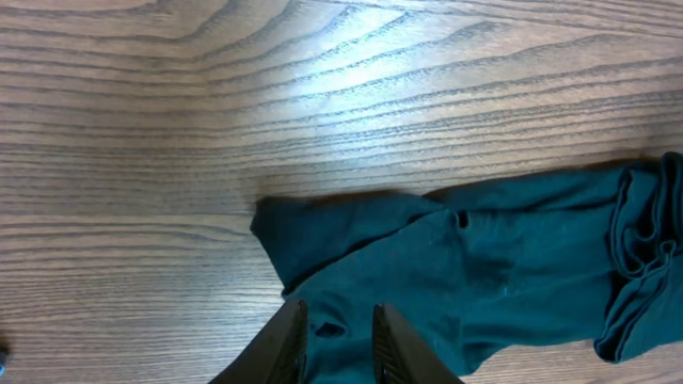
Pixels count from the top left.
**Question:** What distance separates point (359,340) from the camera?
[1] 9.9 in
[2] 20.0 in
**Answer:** 1

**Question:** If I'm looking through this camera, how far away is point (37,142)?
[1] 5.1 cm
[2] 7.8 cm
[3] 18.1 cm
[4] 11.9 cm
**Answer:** 3

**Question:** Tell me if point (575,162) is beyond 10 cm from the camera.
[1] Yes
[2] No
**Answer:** 1

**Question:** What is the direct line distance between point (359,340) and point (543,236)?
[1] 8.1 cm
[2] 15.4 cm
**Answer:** 2

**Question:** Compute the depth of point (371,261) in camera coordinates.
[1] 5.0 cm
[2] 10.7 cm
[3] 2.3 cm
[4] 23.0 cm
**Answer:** 4

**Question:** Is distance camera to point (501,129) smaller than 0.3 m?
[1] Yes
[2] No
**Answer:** 1

